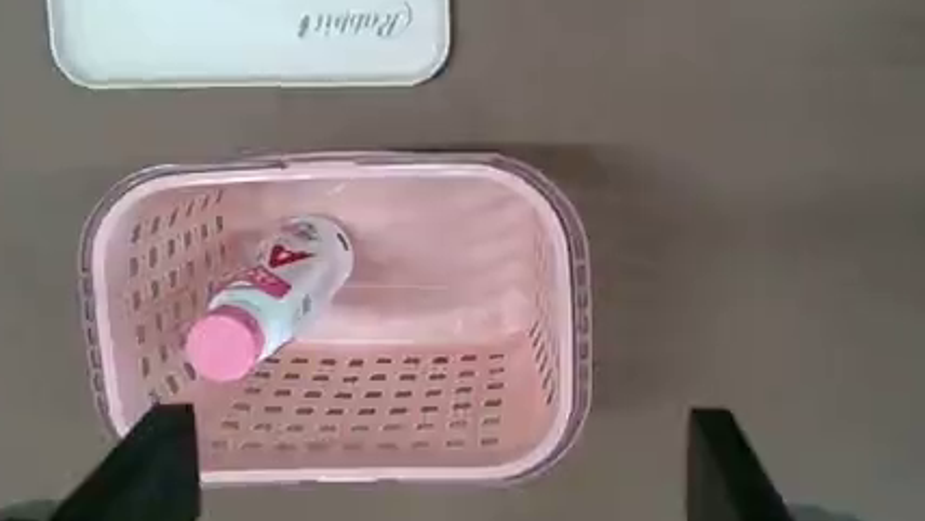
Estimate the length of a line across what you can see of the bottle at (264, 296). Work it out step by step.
True size ≈ 4.8 cm
Edge pixels: (241, 273), (296, 328)
Apparent size = √((296 - 241)² + (328 - 273)²) = 78 px
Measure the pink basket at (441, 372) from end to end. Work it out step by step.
True size ≈ 30.0 cm
Edge pixels: (85, 320), (589, 316)
Apparent size = √((589 - 85)² + (320 - 316)²) = 504 px
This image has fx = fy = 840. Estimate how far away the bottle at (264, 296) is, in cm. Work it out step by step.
Distance = focal length × true size / apparent size = 840 × 4.8 / 78 = 51.7 cm
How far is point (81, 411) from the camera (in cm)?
69.3
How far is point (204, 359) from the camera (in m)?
0.47
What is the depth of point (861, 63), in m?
0.62
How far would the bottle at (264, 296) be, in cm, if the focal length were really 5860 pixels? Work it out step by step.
Distance = focal length × true size / apparent size = 5860 × 4.8 / 78 = 360.6 cm
